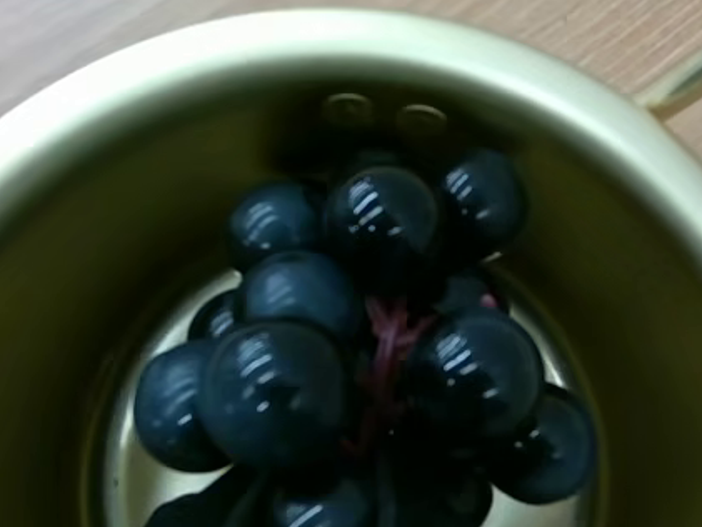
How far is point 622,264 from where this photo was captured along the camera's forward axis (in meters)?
0.123

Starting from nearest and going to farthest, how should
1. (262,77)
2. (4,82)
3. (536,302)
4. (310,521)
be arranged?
(310,521) < (262,77) < (536,302) < (4,82)

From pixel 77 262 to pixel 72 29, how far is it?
0.293 feet

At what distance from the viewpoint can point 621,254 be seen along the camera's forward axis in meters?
0.122

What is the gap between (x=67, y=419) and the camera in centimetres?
15.2

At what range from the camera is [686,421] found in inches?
4.80

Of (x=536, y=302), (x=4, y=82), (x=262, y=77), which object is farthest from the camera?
(x=4, y=82)

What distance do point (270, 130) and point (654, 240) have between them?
7.2 cm

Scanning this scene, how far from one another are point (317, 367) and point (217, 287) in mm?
84

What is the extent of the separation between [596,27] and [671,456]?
12.4 centimetres

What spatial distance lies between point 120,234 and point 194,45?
4.5cm

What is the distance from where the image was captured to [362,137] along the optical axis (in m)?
0.124

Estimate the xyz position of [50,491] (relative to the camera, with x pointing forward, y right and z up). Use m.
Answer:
(0.148, -0.066, -0.051)

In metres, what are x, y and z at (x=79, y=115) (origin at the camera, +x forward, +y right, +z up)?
(0.105, -0.042, 0.023)

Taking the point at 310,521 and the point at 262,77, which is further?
the point at 262,77

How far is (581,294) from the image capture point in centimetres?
14.5

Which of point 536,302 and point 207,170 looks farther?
point 536,302

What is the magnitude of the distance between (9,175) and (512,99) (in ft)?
0.263

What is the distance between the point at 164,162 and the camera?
0.122 metres

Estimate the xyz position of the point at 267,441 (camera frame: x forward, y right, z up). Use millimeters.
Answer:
(86, -11, -24)

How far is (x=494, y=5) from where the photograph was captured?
0.188 metres

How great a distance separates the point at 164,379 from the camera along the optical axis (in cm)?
10.4

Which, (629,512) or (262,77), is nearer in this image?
(262,77)
